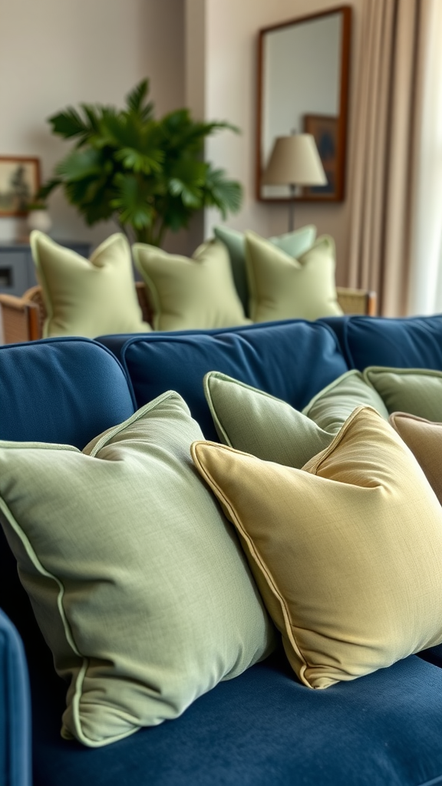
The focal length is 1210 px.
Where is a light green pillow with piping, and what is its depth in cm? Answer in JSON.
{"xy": [282, 420], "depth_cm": 295.1}
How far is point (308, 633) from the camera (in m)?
2.69
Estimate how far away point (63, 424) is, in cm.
286.2
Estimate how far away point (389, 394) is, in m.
3.21
